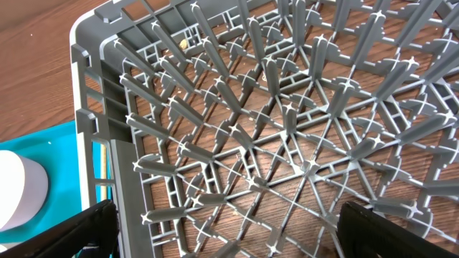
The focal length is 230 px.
So, are my fingers currently left of the grey rack seen at <122, 172>? True or false? False
Do your fingertips sit left of the teal tray seen at <64, 143>? True or false? False
Can you tell if your hand is to the left of the white bowl seen at <20, 193>? True or false? False
For moving the white bowl seen at <20, 193> to the teal tray seen at <64, 143>, state the direction in the image: up or down. Up
Advancing 51cm: do the gripper fingertips pass the teal tray seen at <64, 143>? True or false? True
